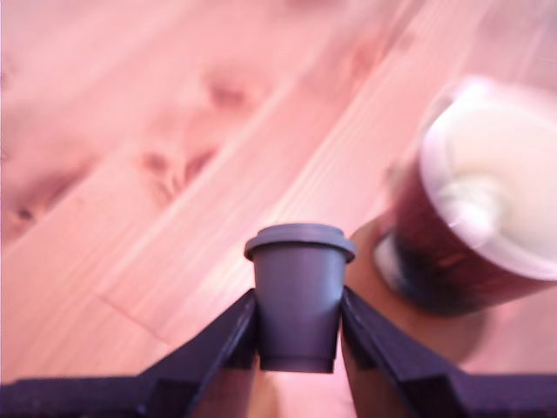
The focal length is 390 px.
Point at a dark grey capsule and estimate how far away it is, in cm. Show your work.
Location: (298, 297)
Opposite edges: (295, 371), (300, 223)
Size in pixels = √((300 − 295)² + (371 − 223)²) = 148 px
Real size ≈ 4.0 cm
Distance = focal length × real size ÷ size in pixels = 390 × 4.0 ÷ 148 = 10.5 cm
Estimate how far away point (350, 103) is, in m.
0.269
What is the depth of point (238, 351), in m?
0.096
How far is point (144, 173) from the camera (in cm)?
22.1
